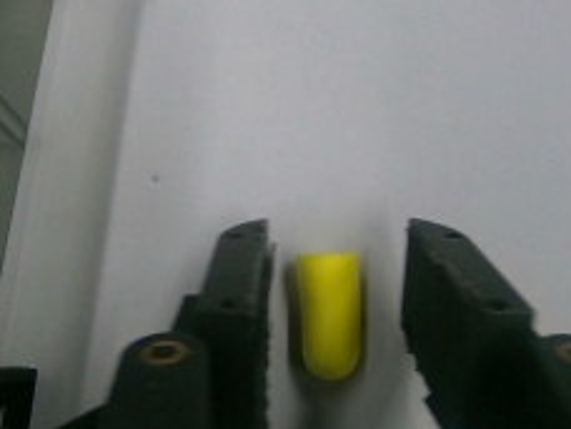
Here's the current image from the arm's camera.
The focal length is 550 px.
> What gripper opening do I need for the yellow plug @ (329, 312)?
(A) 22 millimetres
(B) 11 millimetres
(B)
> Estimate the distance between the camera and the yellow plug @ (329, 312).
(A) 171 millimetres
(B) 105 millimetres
(B)
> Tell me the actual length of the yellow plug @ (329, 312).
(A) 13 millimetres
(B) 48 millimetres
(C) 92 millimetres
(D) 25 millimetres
(D)
